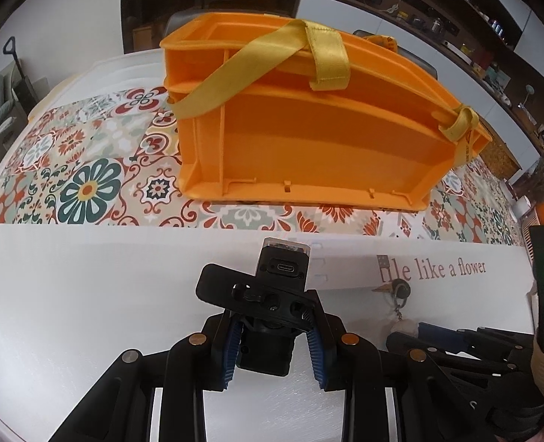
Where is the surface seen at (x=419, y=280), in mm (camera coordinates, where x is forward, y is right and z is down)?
(206, 160, 62)

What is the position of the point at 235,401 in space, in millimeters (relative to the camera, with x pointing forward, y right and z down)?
(126, -27, 129)

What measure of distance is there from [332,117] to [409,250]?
17.2cm

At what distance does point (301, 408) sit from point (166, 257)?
0.163m

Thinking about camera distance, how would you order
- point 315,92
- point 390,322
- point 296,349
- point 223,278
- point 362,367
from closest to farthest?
point 362,367, point 223,278, point 315,92, point 296,349, point 390,322

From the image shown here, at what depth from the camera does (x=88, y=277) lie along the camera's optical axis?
5.90 inches

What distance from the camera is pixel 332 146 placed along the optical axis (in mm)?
177

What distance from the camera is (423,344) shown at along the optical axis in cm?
11.8

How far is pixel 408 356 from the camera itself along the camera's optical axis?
6.0cm

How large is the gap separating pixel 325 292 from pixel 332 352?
0.387 ft

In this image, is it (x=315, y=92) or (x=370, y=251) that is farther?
(x=370, y=251)

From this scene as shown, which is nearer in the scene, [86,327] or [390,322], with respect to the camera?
[86,327]

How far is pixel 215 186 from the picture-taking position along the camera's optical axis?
19.8cm

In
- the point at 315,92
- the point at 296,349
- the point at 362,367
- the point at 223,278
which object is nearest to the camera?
the point at 362,367

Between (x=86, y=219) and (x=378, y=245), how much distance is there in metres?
0.303

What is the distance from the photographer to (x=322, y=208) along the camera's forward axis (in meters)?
0.231

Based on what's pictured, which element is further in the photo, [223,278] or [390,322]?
[390,322]

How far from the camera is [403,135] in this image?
0.161 meters

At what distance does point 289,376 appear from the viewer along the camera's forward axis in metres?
0.142

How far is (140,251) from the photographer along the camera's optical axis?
0.173 m

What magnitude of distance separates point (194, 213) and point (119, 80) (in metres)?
0.416

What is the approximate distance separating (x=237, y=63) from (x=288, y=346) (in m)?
0.142

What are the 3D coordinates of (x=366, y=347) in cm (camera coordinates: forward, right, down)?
(6.9, 3.5, 4.5)
